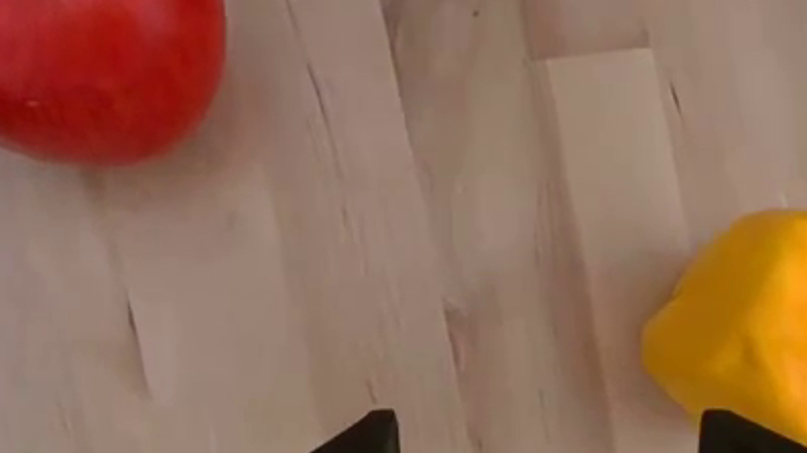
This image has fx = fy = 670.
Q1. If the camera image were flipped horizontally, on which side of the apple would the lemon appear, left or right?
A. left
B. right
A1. A. left

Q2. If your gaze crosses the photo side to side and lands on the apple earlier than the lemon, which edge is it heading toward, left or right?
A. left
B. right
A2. B. right

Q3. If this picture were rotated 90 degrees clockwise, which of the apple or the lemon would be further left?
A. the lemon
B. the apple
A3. A. the lemon

